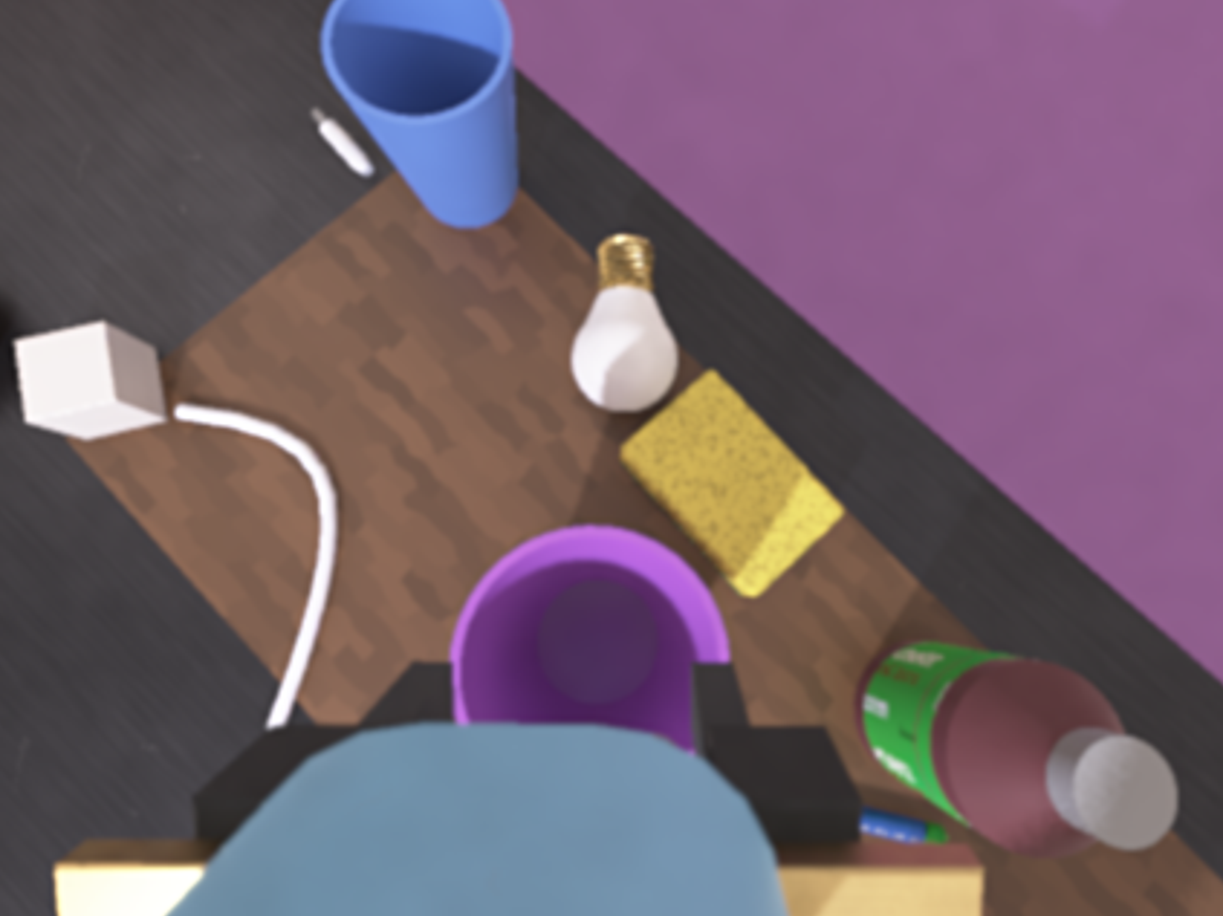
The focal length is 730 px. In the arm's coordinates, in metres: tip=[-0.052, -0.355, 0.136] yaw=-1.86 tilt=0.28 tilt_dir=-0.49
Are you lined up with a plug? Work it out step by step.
Plug: pixel (342, 143)
Going straight down, the gripper lands at: (595, 634)
Offset right in the picture ~ -0.131 m
Offset up in the picture ~ 0.245 m
Picture right, in the arm's axes = (cos(yaw), sin(yaw)) = (cos(-1.86), sin(-1.86)) = (-0.285, -0.958)
Picture up, in the arm's axes = (-sin(yaw), cos(yaw)) = (0.958, -0.285)
Move = offset right * picture right + offset up * picture up = -0.131 * (-0.285, -0.958) + 0.245 * (0.958, -0.285) = (0.272, 0.056) m
Target = tip + move = (-0.052, -0.355) + (0.272, 0.056) = (0.220, -0.299) m
Distance to move = sqrt(0.272**2 + 0.056**2) = 0.278 m
Lined up (within 0.02 m)? 0.278 >= 0.02, so no
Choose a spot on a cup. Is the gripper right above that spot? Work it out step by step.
Cup: pixel (585, 637)
Going straight down, the gripper lands at: (595, 634)
Offset right in the picture ~ -0.005 m
Offset up in the picture ~ -0.001 m
Picture right, in the arm's axes = (cos(yaw), sin(yaw)) = (cos(-1.86), sin(-1.86)) = (-0.285, -0.958)
Picture up, in the arm's axes = (-sin(yaw), cos(yaw)) = (0.958, -0.285)
Move = offset right * picture right + offset up * picture up = -0.005 * (-0.285, -0.958) + (-0.001) * (0.958, -0.285) = (0.000, 0.005) m
Target = tip + move = (-0.052, -0.355) + (0.000, 0.005) = (-0.052, -0.350) m
Distance to move = sqrt(0.000**2 + 0.005**2) = 0.005 m
Lined up (within 0.02 m)? 0.005 < 0.02, so yes
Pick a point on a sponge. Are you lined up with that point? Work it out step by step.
Sponge: pixel (730, 484)
Going straight down, the gripper lands at: (595, 634)
Offset right in the picture ~ 0.059 m
Offset up in the picture ~ 0.068 m
Picture right, in the arm's axes = (cos(yaw), sin(yaw)) = (cos(-1.86), sin(-1.86)) = (-0.285, -0.958)
Picture up, in the arm's axes = (-sin(yaw), cos(yaw)) = (0.958, -0.285)
Move = offset right * picture right + offset up * picture up = 0.059 * (-0.285, -0.958) + 0.068 * (0.958, -0.285) = (0.048, -0.076) m
Target = tip + move = (-0.052, -0.355) + (0.048, -0.076) = (-0.004, -0.431) m
Distance to move = sqrt(0.048**2 + (-0.076)**2) = 0.090 m
Lined up (within 0.02 m)? 0.090 >= 0.02, so no
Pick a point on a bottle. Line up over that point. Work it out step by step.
Bottle: pixel (1013, 749)
Going straight down, the gripper lands at: (595, 634)
Offset right in the picture ~ 0.134 m
Offset up in the picture ~ -0.029 m
Picture right, in the arm's axes = (cos(yaw), sin(yaw)) = (cos(-1.86), sin(-1.86)) = (-0.285, -0.958)
Picture up, in the arm's axes = (-sin(yaw), cos(yaw)) = (0.958, -0.285)
Move = offset right * picture right + offset up * picture up = 0.134 * (-0.285, -0.958) + (-0.029) * (0.958, -0.285) = (-0.066, -0.120) m
Target = tip + move = (-0.052, -0.355) + (-0.066, -0.120) = (-0.118, -0.475) m
Distance to move = sqrt((-0.066)**2 + (-0.120)**2) = 0.137 m
Lined up before the move (within 0.02 m)? 0.137 >= 0.02, so no
